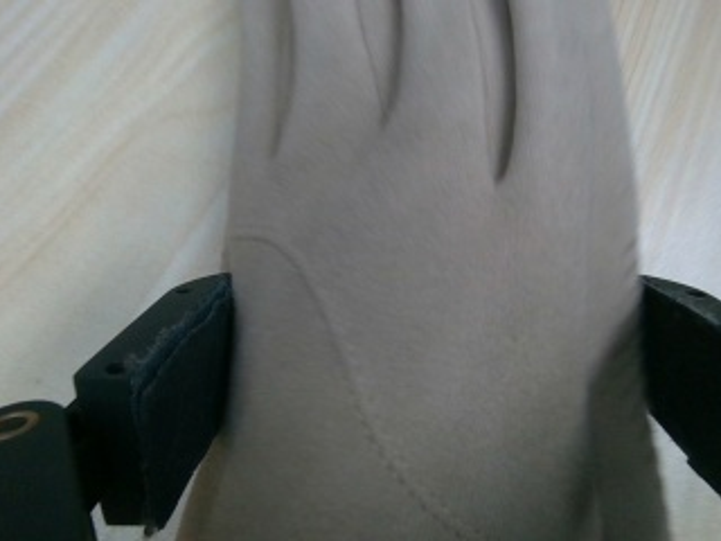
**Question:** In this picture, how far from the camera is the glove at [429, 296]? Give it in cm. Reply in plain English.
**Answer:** The estimated depth of the glove at [429, 296] from the camera is 9.0 centimetres.

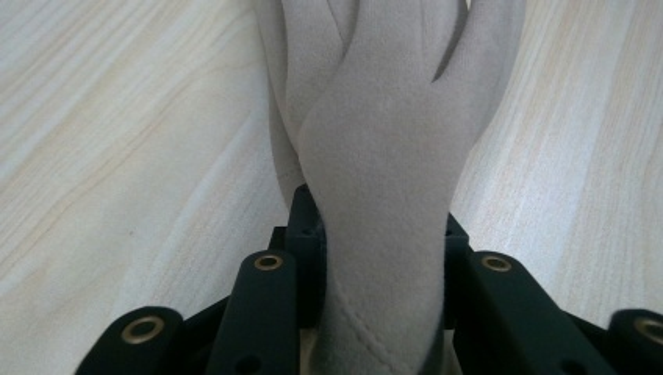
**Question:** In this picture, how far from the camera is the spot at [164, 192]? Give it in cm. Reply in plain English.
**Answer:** The estimated depth of the spot at [164, 192] from the camera is 12.1 centimetres.

